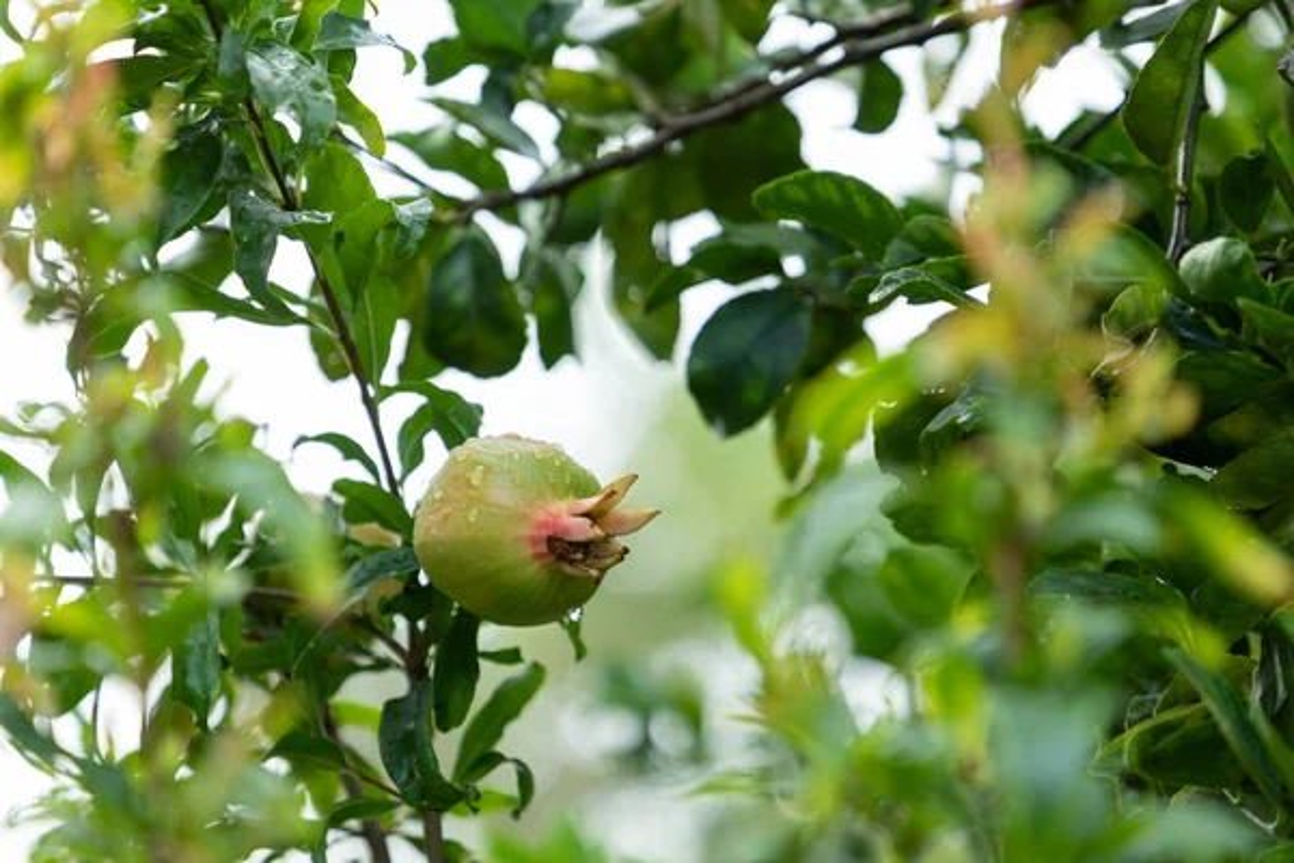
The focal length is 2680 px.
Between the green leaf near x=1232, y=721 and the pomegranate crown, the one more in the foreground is the green leaf.
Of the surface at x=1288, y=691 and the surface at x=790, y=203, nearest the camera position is the surface at x=1288, y=691.
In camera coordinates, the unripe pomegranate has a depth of 966 mm.
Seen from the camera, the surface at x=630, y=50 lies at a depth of 1380 mm.
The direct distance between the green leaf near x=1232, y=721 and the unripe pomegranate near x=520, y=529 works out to 278 mm.
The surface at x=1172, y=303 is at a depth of 961 mm.
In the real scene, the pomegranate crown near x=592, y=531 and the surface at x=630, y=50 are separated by 474 mm, point to point.
